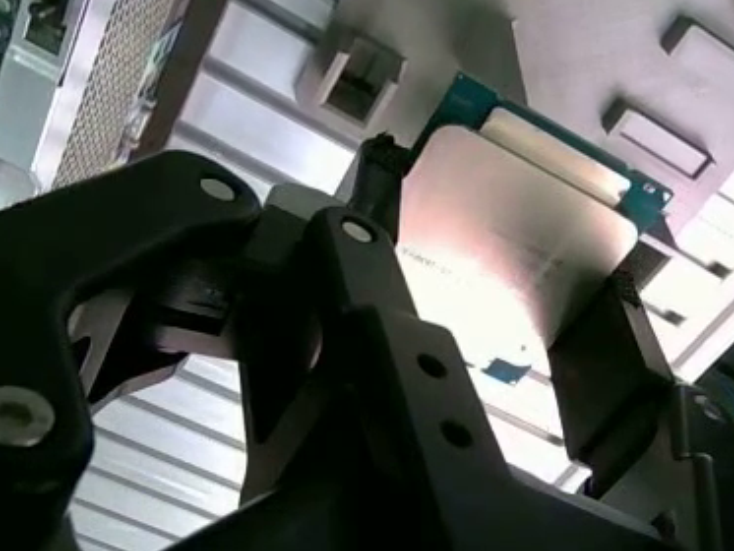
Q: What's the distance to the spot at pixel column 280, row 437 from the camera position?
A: About 102mm.
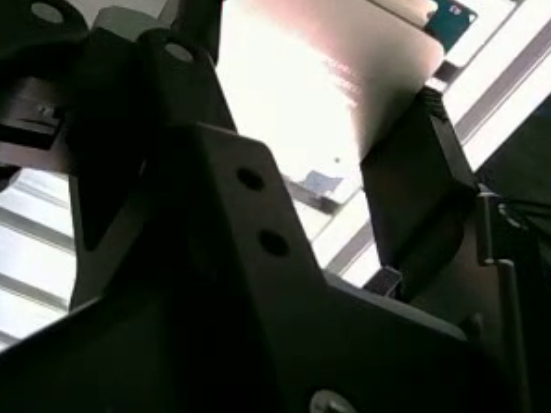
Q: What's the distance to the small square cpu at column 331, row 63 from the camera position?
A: About 146mm.
